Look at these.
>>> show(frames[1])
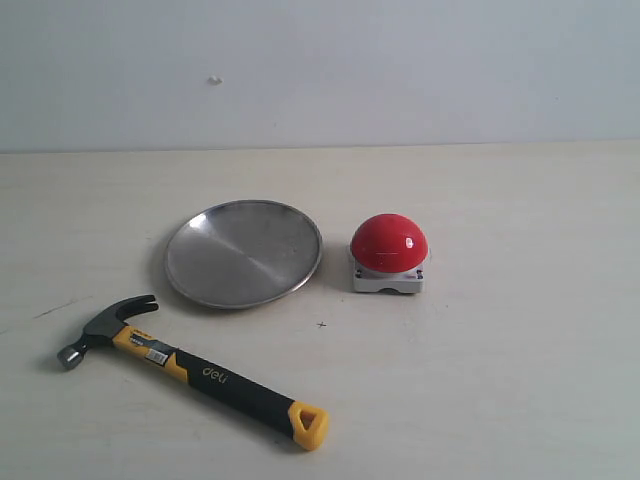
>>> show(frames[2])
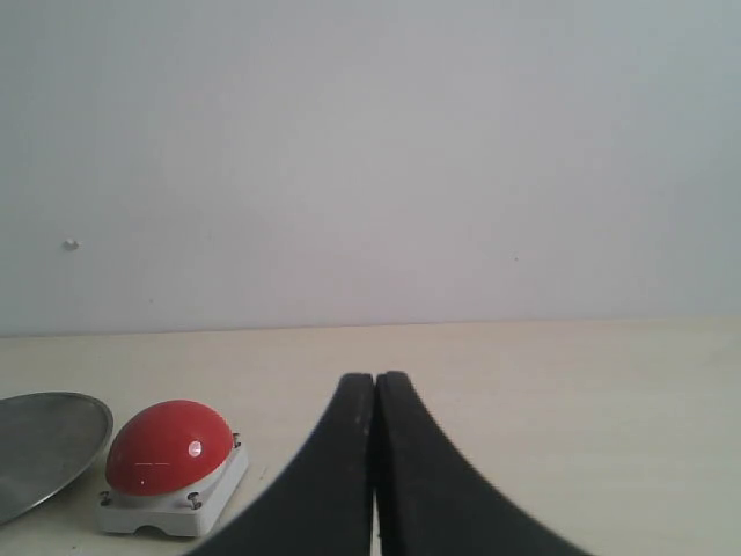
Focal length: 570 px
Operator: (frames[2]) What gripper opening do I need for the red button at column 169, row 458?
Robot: Roughly 9.5 centimetres.
